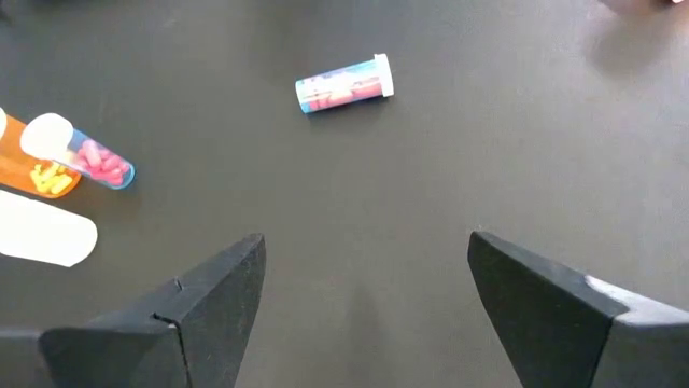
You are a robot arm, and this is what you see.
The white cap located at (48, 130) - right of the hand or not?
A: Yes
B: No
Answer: B: No
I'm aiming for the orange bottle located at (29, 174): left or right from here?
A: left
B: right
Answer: A: left
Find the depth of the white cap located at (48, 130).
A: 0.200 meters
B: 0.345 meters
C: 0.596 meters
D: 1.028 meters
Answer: A: 0.200 meters
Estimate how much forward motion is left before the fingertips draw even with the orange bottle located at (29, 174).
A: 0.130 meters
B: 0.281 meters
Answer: A: 0.130 meters
